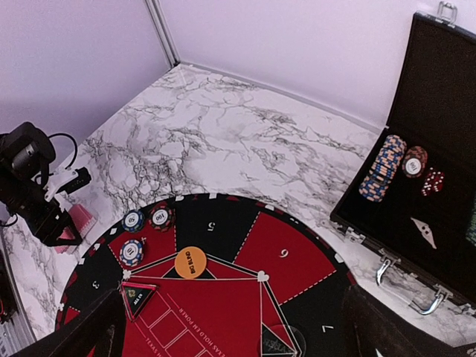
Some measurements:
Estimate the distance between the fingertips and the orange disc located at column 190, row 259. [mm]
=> 276
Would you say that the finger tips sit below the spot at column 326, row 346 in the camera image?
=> no
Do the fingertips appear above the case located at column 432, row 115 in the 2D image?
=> no
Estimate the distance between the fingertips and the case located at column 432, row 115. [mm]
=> 399
